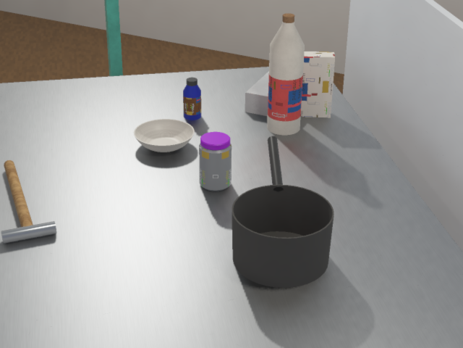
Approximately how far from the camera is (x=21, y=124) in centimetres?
217.3

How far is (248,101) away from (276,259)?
79.9 cm

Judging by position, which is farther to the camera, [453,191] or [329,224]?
[453,191]

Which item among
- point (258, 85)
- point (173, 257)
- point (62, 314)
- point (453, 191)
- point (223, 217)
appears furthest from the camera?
point (258, 85)

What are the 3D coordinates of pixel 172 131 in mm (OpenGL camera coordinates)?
(-154, 110, -2112)

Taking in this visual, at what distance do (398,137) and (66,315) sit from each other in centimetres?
111.5

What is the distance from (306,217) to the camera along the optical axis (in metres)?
1.685

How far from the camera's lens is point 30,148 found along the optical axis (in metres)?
2.049

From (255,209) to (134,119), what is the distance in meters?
0.649

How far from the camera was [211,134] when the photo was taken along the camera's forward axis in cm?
185.8

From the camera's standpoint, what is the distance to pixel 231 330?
4.740 ft

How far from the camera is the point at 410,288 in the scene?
1558 mm

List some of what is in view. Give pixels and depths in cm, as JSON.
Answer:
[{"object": "pot", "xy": [282, 220], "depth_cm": 170.9}, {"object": "jar", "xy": [215, 161], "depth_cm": 183.0}]

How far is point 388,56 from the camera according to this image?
224.1 centimetres

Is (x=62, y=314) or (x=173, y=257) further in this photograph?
(x=173, y=257)

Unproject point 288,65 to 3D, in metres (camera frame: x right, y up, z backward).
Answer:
(0.143, 0.272, -2.038)

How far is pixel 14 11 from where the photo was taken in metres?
5.561

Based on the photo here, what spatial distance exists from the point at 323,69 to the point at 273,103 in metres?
0.177
